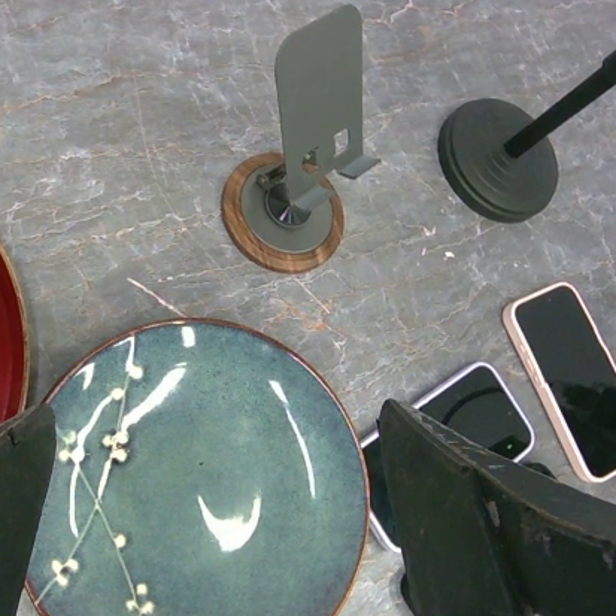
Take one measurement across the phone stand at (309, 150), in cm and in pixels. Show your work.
True size ≈ 16.1 cm
Edges: (264, 265), (362, 18)
Size in the image = √((362 - 264)² + (265 - 18)²) = 266 px
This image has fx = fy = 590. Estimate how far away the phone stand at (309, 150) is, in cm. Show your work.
Depth = focal length · true size / size in the image = 590 · 16.1 / 266 = 35.7 cm
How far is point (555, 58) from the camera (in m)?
0.56
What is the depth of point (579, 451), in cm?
44.1
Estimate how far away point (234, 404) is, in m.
0.37
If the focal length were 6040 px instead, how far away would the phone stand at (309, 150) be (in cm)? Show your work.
Depth = focal length · true size / size in the image = 6040 · 16.1 / 266 = 365.6 cm
